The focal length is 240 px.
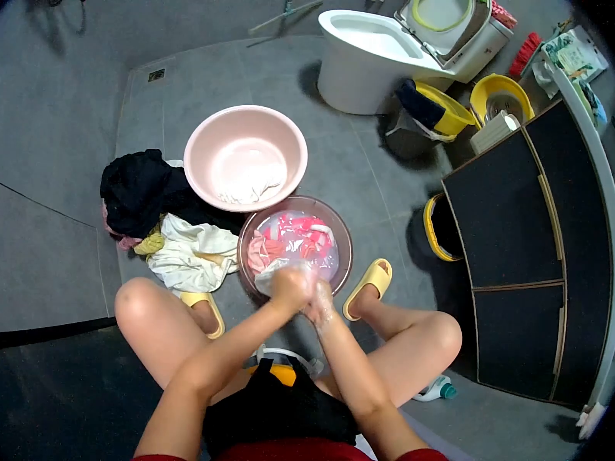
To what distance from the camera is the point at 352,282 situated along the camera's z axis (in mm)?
824

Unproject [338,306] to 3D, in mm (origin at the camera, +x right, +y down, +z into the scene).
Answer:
(111, 262, 784)

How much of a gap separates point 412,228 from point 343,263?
1.210 ft

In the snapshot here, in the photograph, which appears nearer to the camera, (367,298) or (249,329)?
(249,329)

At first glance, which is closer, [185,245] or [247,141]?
[185,245]

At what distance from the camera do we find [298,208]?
30.56 inches

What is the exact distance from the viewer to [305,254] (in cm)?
75.3

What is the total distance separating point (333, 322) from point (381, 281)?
44.7 cm

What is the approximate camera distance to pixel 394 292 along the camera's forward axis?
90.4cm

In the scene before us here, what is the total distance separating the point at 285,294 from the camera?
39.1 centimetres

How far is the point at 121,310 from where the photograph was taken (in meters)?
0.269

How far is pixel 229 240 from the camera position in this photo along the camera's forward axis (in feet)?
2.355

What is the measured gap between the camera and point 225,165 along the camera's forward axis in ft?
2.426

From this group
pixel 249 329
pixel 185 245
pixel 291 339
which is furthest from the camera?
pixel 291 339

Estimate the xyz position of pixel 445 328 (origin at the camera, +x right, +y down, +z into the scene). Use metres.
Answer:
(0.260, 0.178, 0.358)

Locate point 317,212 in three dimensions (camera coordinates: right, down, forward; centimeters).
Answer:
(3.3, -6.0, 77.1)

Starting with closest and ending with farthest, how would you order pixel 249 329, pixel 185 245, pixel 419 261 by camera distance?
pixel 249 329 < pixel 185 245 < pixel 419 261

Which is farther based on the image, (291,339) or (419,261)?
(419,261)

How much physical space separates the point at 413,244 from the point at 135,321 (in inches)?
36.55

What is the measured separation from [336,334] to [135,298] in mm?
345

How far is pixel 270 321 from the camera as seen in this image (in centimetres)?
36.8

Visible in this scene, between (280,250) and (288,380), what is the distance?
393 millimetres

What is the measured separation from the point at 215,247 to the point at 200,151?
322mm
